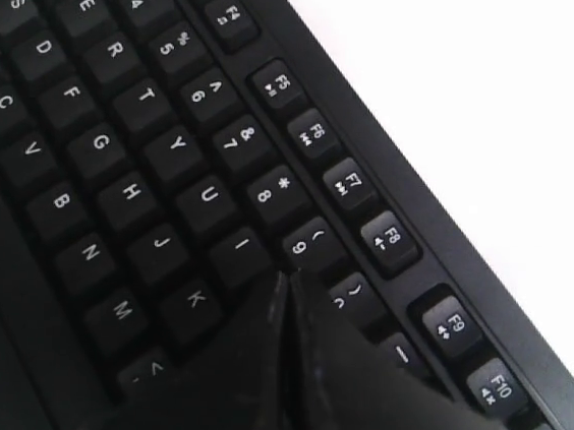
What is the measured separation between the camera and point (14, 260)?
15.1 cm

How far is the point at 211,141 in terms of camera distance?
0.15 meters

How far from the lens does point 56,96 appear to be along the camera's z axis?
0.16m

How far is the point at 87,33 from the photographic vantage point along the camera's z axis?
0.16m

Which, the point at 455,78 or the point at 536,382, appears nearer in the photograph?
the point at 536,382

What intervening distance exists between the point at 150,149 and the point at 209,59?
3.5 centimetres

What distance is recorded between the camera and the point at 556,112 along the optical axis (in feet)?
0.54

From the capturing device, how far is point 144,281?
14.7cm

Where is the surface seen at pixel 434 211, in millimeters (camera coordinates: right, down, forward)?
(43, -1, 149)

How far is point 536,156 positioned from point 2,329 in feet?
0.57

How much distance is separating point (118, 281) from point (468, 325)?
0.329 ft

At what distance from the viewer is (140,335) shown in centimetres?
14.5

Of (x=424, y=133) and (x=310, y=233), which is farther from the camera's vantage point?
(x=424, y=133)

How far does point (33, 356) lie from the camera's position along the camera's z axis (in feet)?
0.48

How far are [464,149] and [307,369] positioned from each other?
116 millimetres

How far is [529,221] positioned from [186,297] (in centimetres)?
10.8

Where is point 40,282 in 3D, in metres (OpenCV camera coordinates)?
(-0.073, 0.020, 0.150)

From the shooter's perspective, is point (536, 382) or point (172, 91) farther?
point (172, 91)

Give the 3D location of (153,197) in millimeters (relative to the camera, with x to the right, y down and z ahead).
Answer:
(-41, -5, 152)

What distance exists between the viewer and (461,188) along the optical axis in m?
0.16

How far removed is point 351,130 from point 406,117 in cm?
2.8
